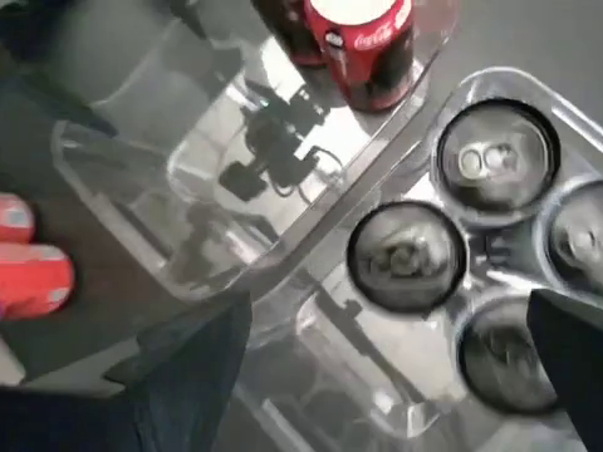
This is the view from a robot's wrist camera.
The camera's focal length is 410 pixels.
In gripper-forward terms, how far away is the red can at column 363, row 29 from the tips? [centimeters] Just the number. 15.6
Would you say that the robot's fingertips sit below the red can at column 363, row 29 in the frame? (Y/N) Y
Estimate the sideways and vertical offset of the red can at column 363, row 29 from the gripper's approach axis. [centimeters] left by 0.5; up by 8.0
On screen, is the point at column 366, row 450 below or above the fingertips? below
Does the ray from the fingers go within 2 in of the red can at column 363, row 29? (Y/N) N
